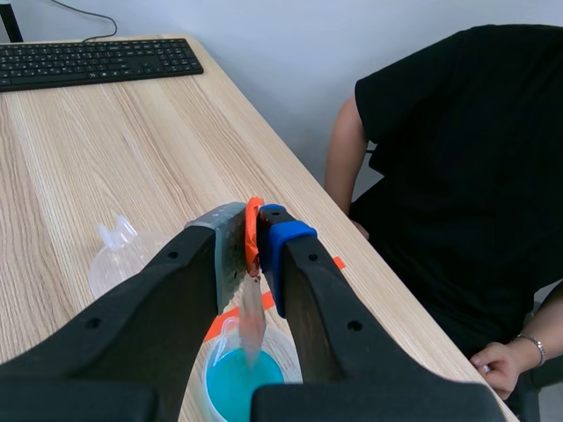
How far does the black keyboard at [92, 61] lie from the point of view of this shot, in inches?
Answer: 24.9 inches or so.
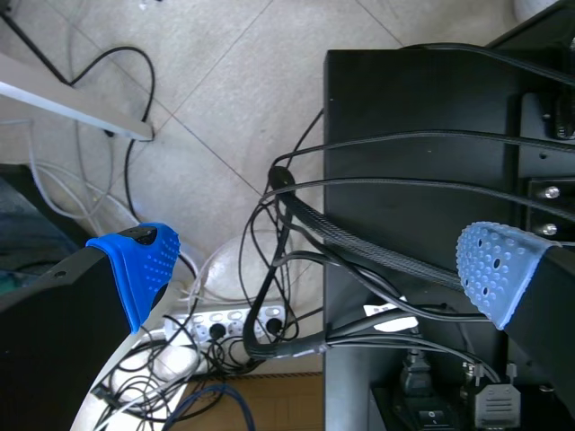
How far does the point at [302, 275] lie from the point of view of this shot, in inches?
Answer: 32.7 inches or so.
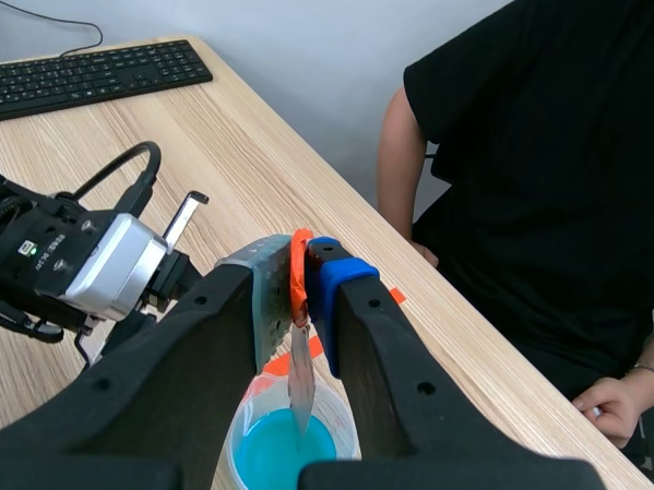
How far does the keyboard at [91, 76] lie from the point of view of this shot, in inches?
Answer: 26.0 inches or so.
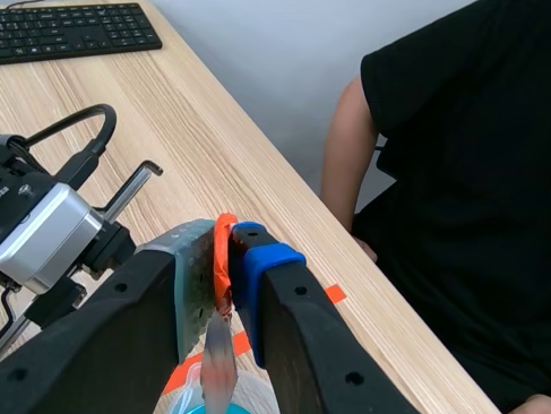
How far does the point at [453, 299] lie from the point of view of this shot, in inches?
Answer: 25.6 inches or so.
